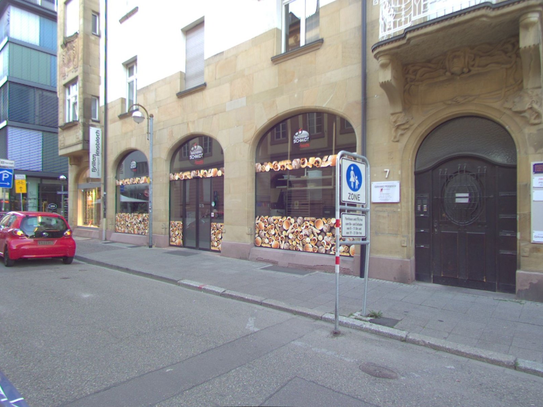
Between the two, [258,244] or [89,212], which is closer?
[258,244]

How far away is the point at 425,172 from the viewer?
6.51 meters

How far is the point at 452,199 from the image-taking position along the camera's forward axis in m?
6.33

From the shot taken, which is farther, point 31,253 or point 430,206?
point 31,253

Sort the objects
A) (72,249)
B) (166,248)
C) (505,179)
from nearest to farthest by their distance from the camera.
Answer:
(505,179) < (72,249) < (166,248)

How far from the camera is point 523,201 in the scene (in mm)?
5443

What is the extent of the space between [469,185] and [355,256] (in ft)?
8.32

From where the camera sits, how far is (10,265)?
27.7ft

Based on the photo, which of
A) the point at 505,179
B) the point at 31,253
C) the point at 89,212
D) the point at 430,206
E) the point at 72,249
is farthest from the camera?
the point at 89,212

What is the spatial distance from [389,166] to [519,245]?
2.42 metres

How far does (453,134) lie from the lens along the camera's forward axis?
9.58m

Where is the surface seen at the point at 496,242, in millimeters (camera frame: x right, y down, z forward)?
(3767, 635, 5850)

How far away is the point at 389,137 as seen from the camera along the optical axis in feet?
21.8

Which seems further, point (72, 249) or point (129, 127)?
point (129, 127)

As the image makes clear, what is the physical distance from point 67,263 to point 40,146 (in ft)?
71.9

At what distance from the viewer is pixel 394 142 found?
260 inches

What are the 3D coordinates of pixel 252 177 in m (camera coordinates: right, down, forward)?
(-0.52, -0.69, 9.08)

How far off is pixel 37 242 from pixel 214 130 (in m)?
5.64

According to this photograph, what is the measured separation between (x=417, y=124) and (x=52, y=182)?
2959 centimetres

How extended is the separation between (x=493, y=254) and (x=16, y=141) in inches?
1203

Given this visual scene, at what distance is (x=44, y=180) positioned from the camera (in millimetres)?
26856

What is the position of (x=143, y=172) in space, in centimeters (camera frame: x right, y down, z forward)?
(-617, -145, 1598)

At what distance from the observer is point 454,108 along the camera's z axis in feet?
19.7
